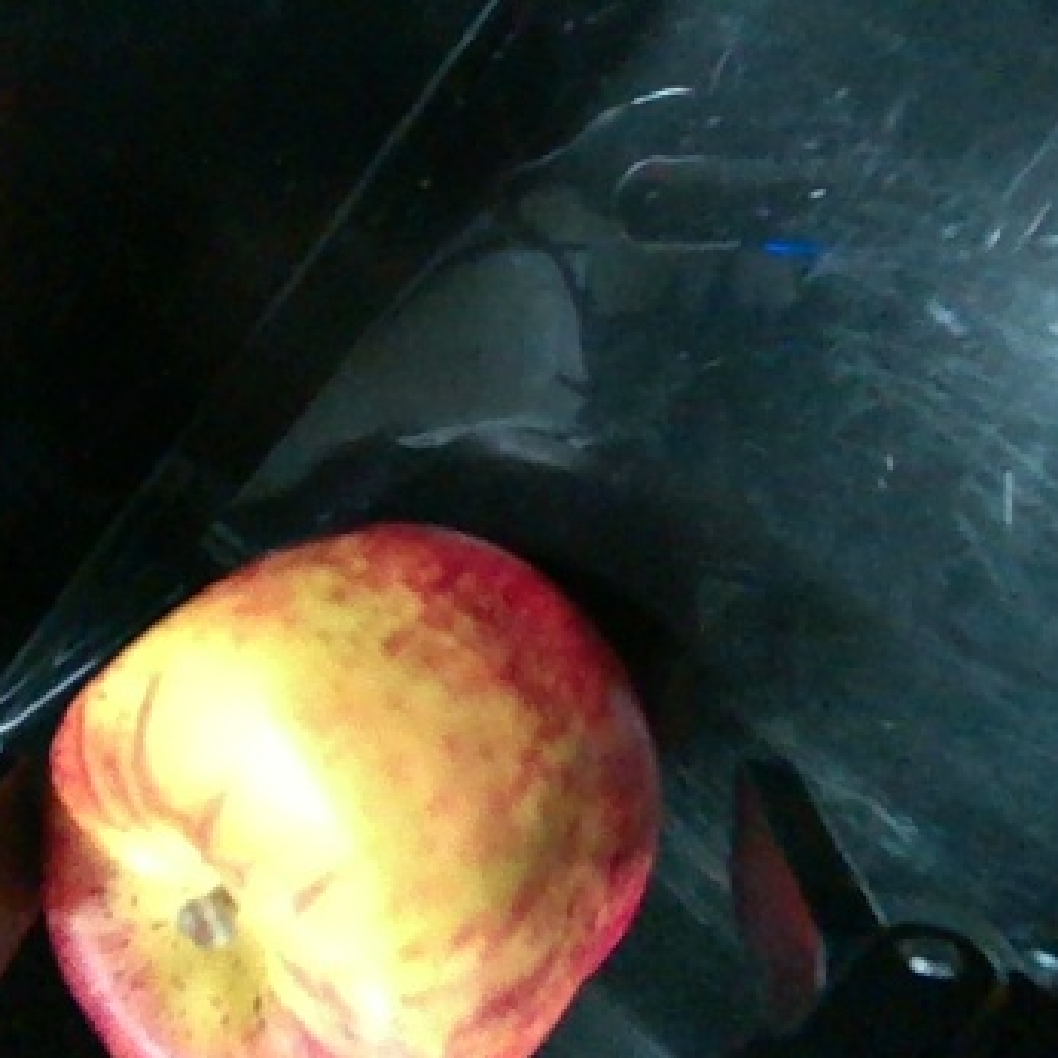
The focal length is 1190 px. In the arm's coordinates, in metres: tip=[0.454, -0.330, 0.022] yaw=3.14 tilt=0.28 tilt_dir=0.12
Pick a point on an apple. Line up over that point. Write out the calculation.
Apple: at (352, 809)
Spot straight below the gripper: (386, 835)
Offset right in the picture ≈ 0.012 m (measured parallel to the ground, though from here the point appears left of the landing spot)
Offset up in the picture ≈ 0.026 m
Picture right, in the arm's axes = (cos(yaw), sin(yaw)) = (cos(3.14), sin(3.14)) = (-1.000, 0.002)
Picture up, in the arm's axes = (-sin(yaw), cos(yaw)) = (-0.002, -1.000)
Move = offset right × picture right + offset up × picture up = 0.012 × (-1.000, 0.002) + 0.026 × (-0.002, -1.000) = (-0.012, -0.026) m
Goal = tip + move = (0.454, -0.330) + (-0.012, -0.026) = (0.442, -0.356) m
Distance to move = √((-0.012)² + (-0.026)²) = 0.029 m
Lined up before the move (within 0.02 m)? 0.029 ≥ 0.02, so no
